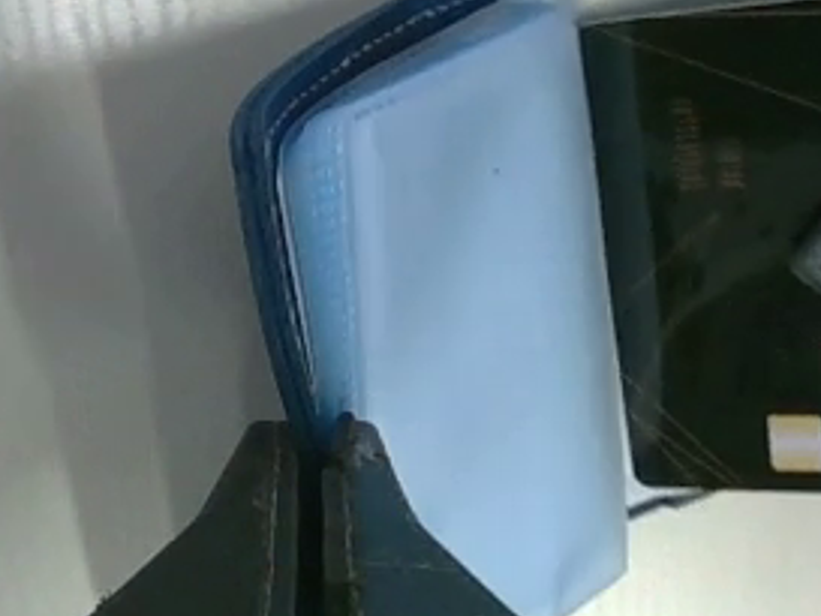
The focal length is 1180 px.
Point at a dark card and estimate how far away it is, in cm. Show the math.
Position in the image: (738, 118)
Edges: (778, 8), (790, 489)
Apparent size = √((790 - 778)² + (489 - 8)²) = 481 px
Real size ≈ 7.8 cm
Distance = focal length × real size / apparent size = 1180 × 7.8 / 481 = 19.1 cm
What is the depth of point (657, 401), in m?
0.20
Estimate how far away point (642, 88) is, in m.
0.18
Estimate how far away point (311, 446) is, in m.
0.14
